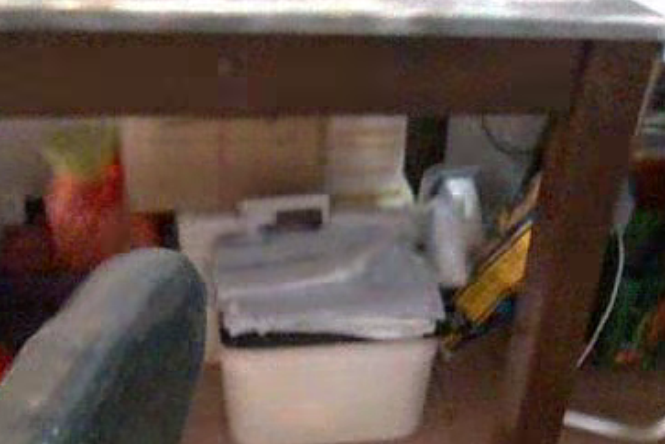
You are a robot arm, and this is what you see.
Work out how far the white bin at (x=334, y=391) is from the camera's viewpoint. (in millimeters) Somewhere near 1028 millimeters.
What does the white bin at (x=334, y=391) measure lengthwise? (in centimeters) close to 28.4 centimeters
